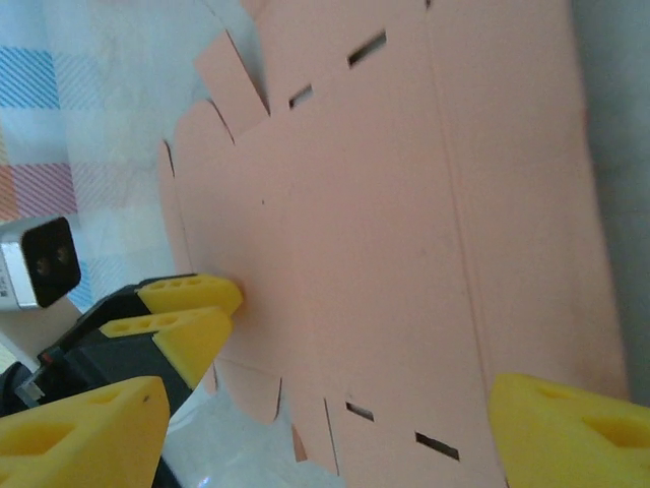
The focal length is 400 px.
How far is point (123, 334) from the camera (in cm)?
19.4
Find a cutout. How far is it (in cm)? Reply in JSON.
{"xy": [378, 41], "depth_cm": 14.4}
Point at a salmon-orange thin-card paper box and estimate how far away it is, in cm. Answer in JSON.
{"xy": [400, 219], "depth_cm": 15.1}
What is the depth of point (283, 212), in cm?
20.8
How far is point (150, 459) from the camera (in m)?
0.088
